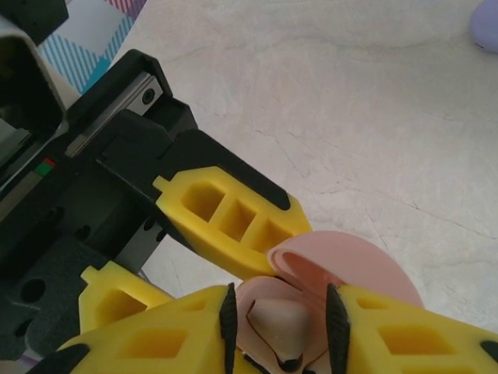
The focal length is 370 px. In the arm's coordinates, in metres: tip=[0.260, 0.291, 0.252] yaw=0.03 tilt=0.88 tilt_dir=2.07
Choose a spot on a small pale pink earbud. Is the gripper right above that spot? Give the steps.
Small pale pink earbud: at (278, 319)
Spot straight below the gripper: (286, 304)
Error right in the picture ≈ -0.001 m
Error up in the picture ≈ -0.004 m
Picture right, in the arm's axes = (cos(yaw), sin(yaw)) = (cos(0.03), sin(0.03)) = (1.000, 0.030)
Picture up, in the arm's axes = (-sin(yaw), cos(yaw)) = (-0.030, 1.000)
Move = error right × picture right + error up × picture up = -0.001 × (1.000, 0.030) + (-0.004) × (-0.030, 1.000) = (-0.001, -0.004) m
Goal = tip + move = (0.260, 0.291) + (-0.001, -0.004) = (0.259, 0.287) m
Length of the move = √((-0.001)² + (-0.004)²) = 0.004 m
Lined up (within 0.02 m)? 0.004 < 0.02, so yes
